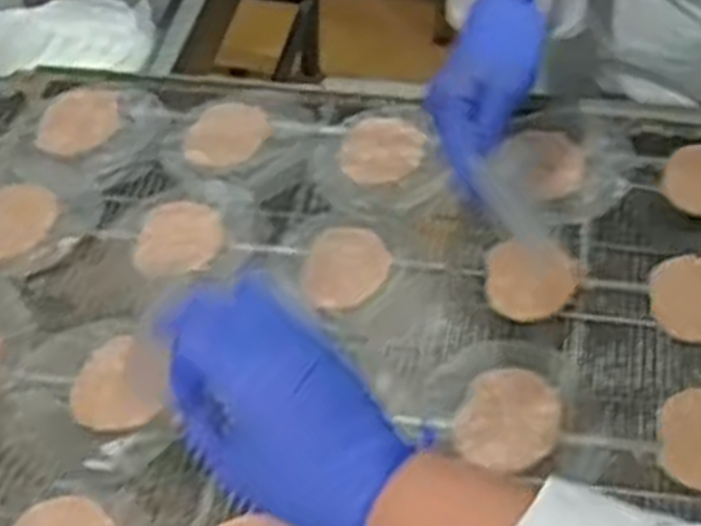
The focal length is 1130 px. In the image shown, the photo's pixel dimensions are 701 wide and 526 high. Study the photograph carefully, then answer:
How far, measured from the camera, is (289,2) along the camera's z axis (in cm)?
239.3

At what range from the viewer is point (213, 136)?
918mm

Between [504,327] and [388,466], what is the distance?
249 mm

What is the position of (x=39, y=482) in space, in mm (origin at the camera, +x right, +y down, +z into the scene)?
(-192, 135, 738)

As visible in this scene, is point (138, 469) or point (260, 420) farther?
point (138, 469)

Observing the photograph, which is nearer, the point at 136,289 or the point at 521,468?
the point at 521,468

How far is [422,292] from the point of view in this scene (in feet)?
2.63

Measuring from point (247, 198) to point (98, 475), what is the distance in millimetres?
244

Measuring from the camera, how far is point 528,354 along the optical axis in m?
0.76

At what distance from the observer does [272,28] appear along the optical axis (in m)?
2.41

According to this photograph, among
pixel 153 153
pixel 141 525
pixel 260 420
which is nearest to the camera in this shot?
pixel 260 420

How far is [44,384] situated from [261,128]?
268 mm

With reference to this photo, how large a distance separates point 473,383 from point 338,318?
0.337 ft

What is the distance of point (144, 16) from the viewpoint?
1.37 metres

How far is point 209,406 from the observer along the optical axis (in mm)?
569

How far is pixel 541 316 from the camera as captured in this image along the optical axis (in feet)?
2.58

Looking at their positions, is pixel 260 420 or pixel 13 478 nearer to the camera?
pixel 260 420

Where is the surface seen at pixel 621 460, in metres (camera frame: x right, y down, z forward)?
(0.170, 0.124, 0.704)

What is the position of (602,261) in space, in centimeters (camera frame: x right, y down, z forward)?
(18.2, -0.1, 80.2)

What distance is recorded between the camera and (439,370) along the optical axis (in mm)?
762

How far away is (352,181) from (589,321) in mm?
220

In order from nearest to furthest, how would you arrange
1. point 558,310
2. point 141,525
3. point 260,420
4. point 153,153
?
point 260,420
point 141,525
point 558,310
point 153,153

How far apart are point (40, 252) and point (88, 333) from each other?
8.5cm
